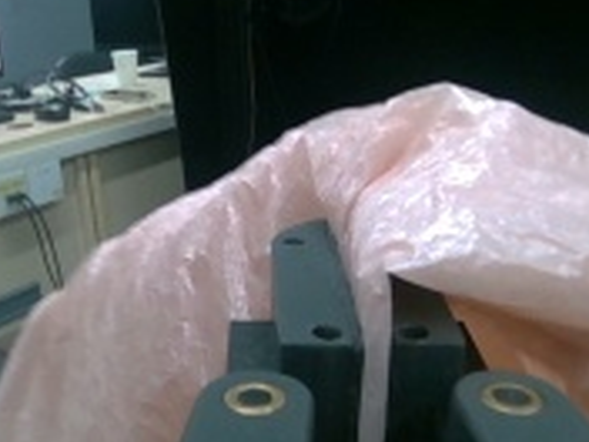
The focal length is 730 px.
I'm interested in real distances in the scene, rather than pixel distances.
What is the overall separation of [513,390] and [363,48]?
1468mm

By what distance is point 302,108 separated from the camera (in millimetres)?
1590

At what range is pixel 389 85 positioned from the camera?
1.485 meters

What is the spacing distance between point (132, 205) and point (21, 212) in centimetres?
31.6

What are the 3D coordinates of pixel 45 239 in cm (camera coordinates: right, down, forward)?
(-55.1, 4.1, 157.7)

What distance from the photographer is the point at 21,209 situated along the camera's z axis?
1494 millimetres

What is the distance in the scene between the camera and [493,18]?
1301mm

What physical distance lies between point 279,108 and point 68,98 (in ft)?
1.810

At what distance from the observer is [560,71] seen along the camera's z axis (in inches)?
49.61

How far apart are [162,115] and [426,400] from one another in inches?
67.94

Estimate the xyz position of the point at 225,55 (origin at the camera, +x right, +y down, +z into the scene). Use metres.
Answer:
(-0.143, -0.341, 1.504)

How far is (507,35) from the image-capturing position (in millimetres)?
1294

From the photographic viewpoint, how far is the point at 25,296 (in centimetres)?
157.4

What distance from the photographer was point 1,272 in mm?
1508

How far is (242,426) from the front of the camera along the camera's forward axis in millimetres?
67

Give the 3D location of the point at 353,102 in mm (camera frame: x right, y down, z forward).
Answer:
(122, -250, 1549)
